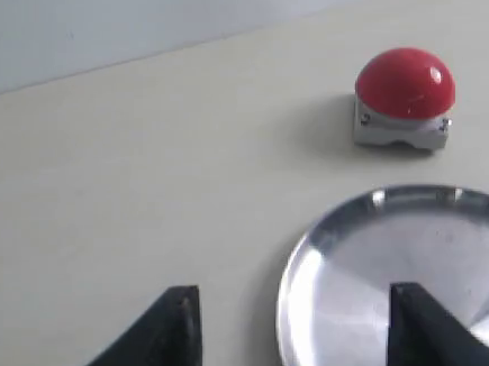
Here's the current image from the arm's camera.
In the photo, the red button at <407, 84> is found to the right of the gripper.
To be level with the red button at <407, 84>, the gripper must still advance 0.39 m.
